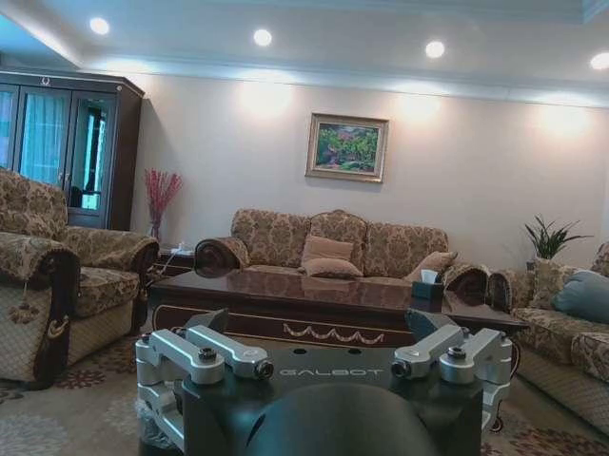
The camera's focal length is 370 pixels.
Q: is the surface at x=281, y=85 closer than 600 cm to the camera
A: yes
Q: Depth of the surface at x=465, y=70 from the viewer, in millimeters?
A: The estimated depth of the surface at x=465, y=70 from the camera is 3644 mm.
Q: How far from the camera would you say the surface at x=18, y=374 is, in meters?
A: The estimated depth of the surface at x=18, y=374 from the camera is 1.59 m.
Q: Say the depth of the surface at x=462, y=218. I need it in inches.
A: Looking through the camera, the surface at x=462, y=218 is about 148 in away.
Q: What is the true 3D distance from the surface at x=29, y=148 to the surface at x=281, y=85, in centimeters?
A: The surface at x=29, y=148 and the surface at x=281, y=85 are 259 cm apart.
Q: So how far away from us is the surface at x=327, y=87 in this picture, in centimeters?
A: Relative to the camera, the surface at x=327, y=87 sits at a depth of 384 cm.
